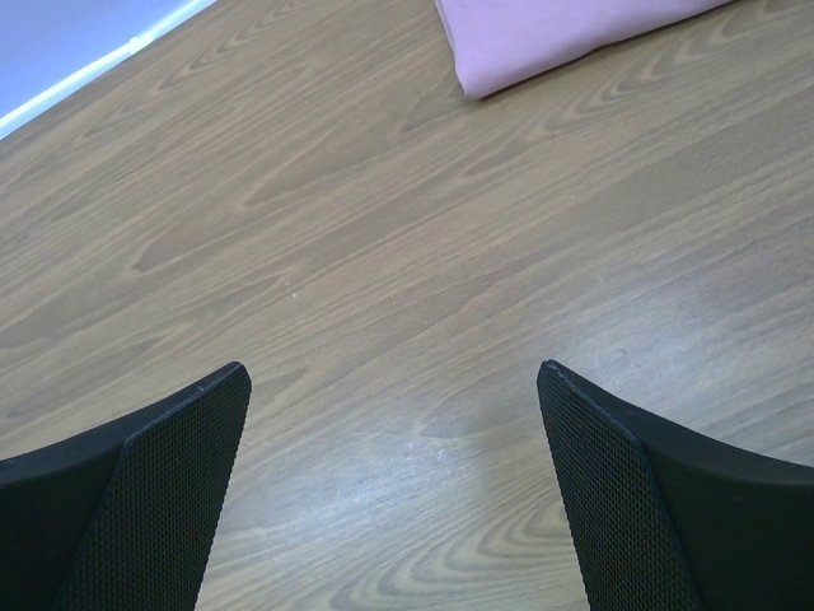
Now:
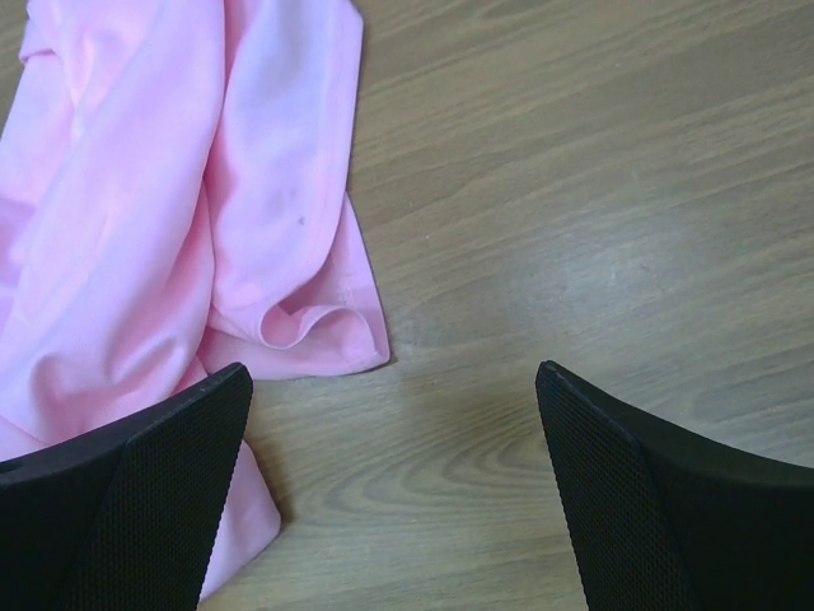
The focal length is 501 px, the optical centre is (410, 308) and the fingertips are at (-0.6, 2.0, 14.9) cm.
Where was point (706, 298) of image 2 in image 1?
[677, 369]
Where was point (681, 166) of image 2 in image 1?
[635, 266]
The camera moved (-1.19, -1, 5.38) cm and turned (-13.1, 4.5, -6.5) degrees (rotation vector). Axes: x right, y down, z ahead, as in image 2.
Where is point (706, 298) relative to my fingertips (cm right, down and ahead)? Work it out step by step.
Match in image 1: (677, 369)
Lens distortion: small
Without the rotation = (677, 369) rotated by (13.1, -4.5, 6.5) degrees = (625, 280)
Parallax in x = 625 - 706 = -81 px
Pixels from centre = 625 - 410 = 215 px
Depth = (focal length * move right - pixels from centre * move ahead) / parallax = (501 * (-1.19) - 215 * 5.38) / (-81) = (-596.19 - 1156.7) / (-81) = -1752.89 / (-81) = 21.6 cm
Right of the camera: about 12.9 cm
Down from the camera: about -0.4 cm
Offset = (right, down, depth) - fingertips = (12.9, -0.4, 21.6) - (-0.6, 2.0, 14.9) = (13.5, -2.4, 6.7) cm
Between the fingers? no
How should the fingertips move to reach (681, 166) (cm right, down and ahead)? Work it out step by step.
Match in image 1: (635, 266)
Lens distortion: small
Without the rotation = (635, 266) rotated by (13.1, -4.5, 6.5) degrees = (607, 174)
Parallax in x = 607 - 681 = -74 px
Pixels from centre = 607 - 410 = 197 px
Depth = (focal length * move right - pixels from centre * move ahead) / parallax = (501 * (-1.19) - 197 * 5.38) / (-74) = (-596.19 - 1059.86) / (-74) = -1656.05 / (-74) = 22.4 cm
Right of the camera = (x - centre x) * depth / focal length = (681 - 410) * 22.4 / 501 = 12.1 cm
Down from the camera = (y - centre y) * depth / focal length = (166 - 308) * 22.4 / 501 = -6.3 cm
Offset = (right, down, depth) - fingertips = (12.1, -6.3, 22.4) - (-0.6, 2.0, 14.9) = (12.7, -8.3, 7.5) cm
Between the fingers? no
